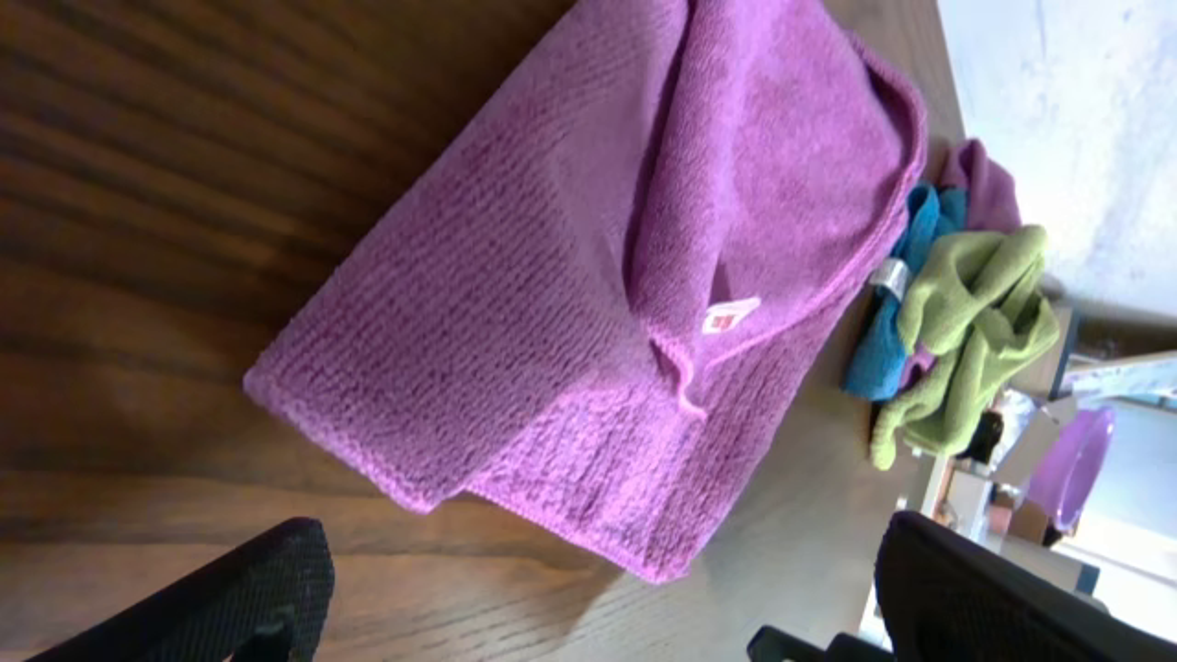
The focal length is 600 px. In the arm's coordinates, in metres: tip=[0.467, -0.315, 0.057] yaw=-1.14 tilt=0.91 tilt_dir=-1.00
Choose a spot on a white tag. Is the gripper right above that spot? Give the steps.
White tag: pixel (725, 313)
Where the gripper would land: (452, 469)
Gap right in the picture: about 0.111 m
Gap up in the picture: about 0.004 m
Picture right, in the arm's axes = (cos(yaw), sin(yaw)) = (cos(-1.14), sin(-1.14)) = (0.418, -0.909)
Picture up, in the arm's axes = (-sin(yaw), cos(yaw)) = (0.909, 0.418)
Move = gap right * picture right + gap up * picture up = 0.111 * (0.418, -0.909) + 0.004 * (0.909, 0.418) = (0.050, -0.099) m
Target = tip + move = (0.467, -0.315) + (0.050, -0.099) = (0.517, -0.414) m
Length of the move = sqrt(0.050^2 + (-0.099)^2) = 0.111 m
Lined up (within 0.02 m)? 0.111 >= 0.02, so no
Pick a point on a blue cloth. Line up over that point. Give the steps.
Blue cloth: pixel (933, 208)
Where the gripper would land: (452, 469)
Gap right in the picture: about 0.425 m
Gap up in the picture: about 0.005 m
Picture right, in the arm's axes = (cos(yaw), sin(yaw)) = (cos(-1.14), sin(-1.14)) = (0.418, -0.909)
Picture up, in the arm's axes = (-sin(yaw), cos(yaw)) = (0.909, 0.418)
Move = gap right * picture right + gap up * picture up = 0.425 * (0.418, -0.909) + 0.005 * (0.909, 0.418) = (0.182, -0.384) m
Target = tip + move = (0.467, -0.315) + (0.182, -0.384) = (0.649, -0.699) m
Length of the move = sqrt(0.182^2 + (-0.384)^2) = 0.425 m
Lined up before moving (within 0.02 m)? 0.425 >= 0.02, so no
